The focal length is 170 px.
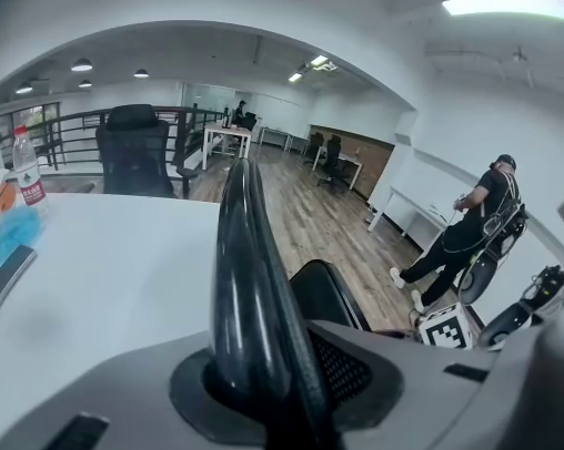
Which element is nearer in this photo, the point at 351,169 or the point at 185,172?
the point at 185,172

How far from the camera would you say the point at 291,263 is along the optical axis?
144.5cm

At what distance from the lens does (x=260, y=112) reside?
607.1 centimetres

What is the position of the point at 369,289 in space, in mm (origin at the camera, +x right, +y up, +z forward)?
(819, -598, 1400)

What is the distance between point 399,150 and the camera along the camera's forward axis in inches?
111.86

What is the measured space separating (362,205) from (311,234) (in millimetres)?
2180

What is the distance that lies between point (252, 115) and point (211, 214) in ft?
17.35

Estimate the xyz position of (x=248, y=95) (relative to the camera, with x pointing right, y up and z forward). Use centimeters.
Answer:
(-131.3, 512.4, 576.1)

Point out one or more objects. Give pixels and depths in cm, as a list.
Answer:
- backrest [134, 155]: 91.2 cm

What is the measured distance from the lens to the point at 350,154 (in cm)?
451.0

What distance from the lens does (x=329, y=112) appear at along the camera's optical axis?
5548 millimetres

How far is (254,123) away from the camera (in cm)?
475.1

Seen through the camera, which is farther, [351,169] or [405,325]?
[351,169]

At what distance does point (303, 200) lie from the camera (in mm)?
2778

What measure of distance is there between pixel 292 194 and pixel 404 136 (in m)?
2.40

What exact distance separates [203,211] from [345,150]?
5281 mm

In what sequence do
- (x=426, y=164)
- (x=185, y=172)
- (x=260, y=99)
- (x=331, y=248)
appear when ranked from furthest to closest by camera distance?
1. (x=260, y=99)
2. (x=426, y=164)
3. (x=331, y=248)
4. (x=185, y=172)

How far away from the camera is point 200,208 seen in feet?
1.37
